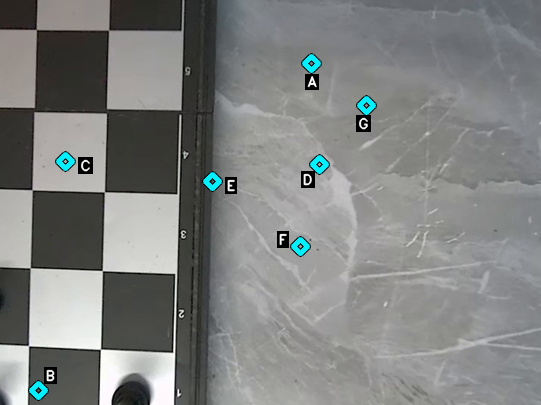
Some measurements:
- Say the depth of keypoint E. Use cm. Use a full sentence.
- The z-distance from the camera to keypoint E is 26.2 centimetres.
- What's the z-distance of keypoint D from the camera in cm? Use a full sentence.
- Measured from the camera, keypoint D is 26.5 centimetres away.
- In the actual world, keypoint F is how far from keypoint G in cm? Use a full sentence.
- The distance from keypoint F to keypoint G is 7.5 centimetres.
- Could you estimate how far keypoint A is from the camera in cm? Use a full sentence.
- In camera coordinates, keypoint A has a depth of 26.6 centimetres.
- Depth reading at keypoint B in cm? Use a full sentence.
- The depth of keypoint B is 23.5 centimetres.
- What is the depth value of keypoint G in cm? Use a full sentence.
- By my estimate, keypoint G is 26.7 centimetres from the camera.
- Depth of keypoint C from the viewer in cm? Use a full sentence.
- Measured from the camera, keypoint C is 23.8 centimetres away.
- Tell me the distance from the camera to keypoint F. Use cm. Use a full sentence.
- By my estimate, keypoint F is 26.3 centimetres from the camera.
